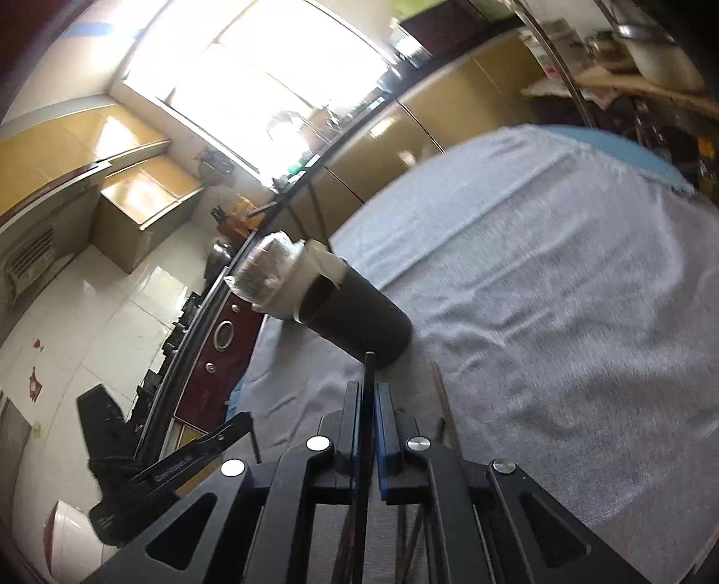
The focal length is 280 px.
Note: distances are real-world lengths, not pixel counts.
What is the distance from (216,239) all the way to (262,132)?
2.470ft

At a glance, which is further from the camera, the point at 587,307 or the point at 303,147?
the point at 303,147

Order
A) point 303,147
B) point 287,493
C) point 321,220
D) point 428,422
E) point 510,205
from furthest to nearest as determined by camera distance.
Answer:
1. point 303,147
2. point 321,220
3. point 510,205
4. point 428,422
5. point 287,493

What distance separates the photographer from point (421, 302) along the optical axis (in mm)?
311

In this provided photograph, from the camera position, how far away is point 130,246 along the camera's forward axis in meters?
0.963

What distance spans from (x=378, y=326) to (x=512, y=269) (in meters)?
0.144

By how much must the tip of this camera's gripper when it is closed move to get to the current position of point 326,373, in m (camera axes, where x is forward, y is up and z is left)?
(0.244, -0.041, 0.053)

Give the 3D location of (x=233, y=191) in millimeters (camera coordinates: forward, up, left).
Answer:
(1547, 828, 860)

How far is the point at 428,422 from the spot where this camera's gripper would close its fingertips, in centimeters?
11.4

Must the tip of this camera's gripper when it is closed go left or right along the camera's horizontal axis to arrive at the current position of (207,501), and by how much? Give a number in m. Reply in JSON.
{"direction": "left", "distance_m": 0.041}

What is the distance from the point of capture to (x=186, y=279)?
136.5 cm

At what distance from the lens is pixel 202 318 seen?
2.278ft

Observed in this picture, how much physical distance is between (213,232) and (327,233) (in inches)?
40.56

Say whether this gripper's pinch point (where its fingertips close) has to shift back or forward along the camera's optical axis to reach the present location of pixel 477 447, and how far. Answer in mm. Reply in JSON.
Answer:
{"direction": "forward", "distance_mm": 42}

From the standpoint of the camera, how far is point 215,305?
2.492ft

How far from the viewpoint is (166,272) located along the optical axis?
127.1 cm

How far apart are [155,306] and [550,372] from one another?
1532 millimetres

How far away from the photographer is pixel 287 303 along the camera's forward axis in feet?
1.769

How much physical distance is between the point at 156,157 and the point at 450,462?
6.686ft

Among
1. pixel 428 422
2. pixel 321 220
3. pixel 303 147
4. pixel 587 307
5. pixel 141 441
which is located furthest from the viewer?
pixel 303 147

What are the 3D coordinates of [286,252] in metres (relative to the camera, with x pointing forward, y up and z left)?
(0.535, 0.130, 0.157)

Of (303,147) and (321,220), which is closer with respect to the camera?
(321,220)

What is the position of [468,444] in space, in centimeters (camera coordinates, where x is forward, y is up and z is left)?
(17.8, -9.4, -7.7)

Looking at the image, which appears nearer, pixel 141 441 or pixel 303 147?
pixel 141 441

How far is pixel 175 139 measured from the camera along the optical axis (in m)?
1.233

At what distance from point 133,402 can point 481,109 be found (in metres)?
1.901

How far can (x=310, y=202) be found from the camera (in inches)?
44.64
